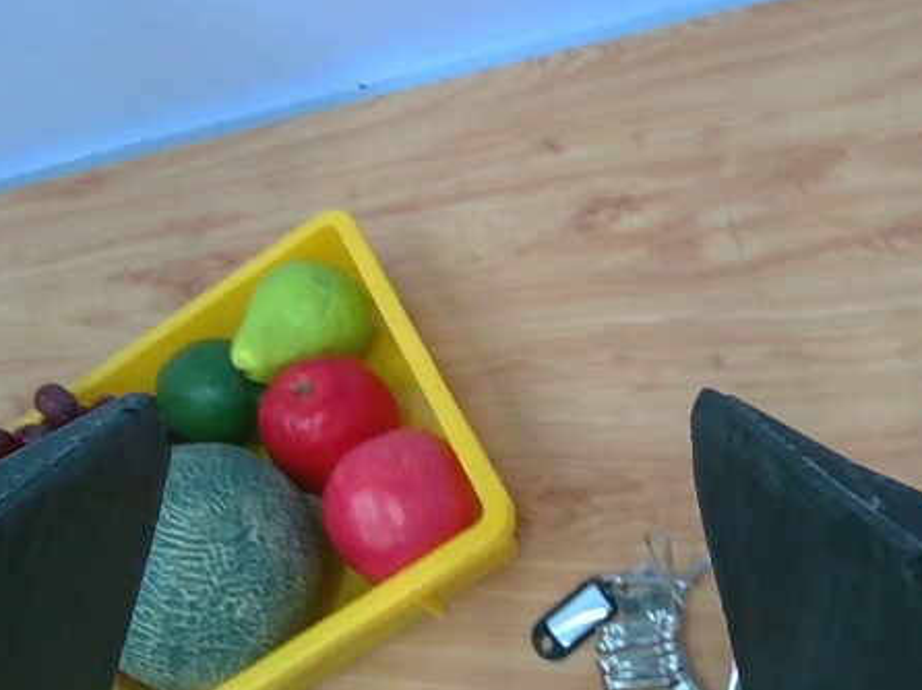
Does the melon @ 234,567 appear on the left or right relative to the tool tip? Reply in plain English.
left

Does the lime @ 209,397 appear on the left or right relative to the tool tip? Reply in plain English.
left

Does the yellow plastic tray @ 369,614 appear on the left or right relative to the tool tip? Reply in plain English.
left

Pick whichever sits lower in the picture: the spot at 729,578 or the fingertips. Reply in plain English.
In the picture, the spot at 729,578 appears lower than the fingertips.

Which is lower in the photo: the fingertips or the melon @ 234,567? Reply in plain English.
The melon @ 234,567 is lower in the photo.

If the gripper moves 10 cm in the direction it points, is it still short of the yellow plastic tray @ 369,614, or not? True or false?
false

